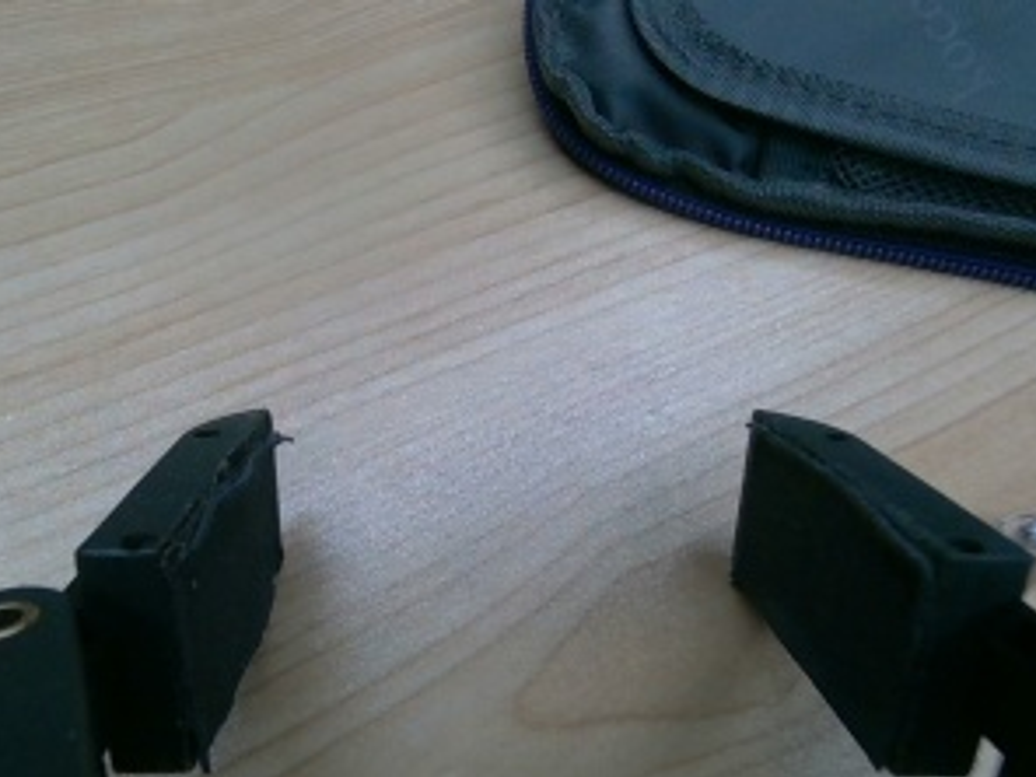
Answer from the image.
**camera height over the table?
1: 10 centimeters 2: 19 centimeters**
1

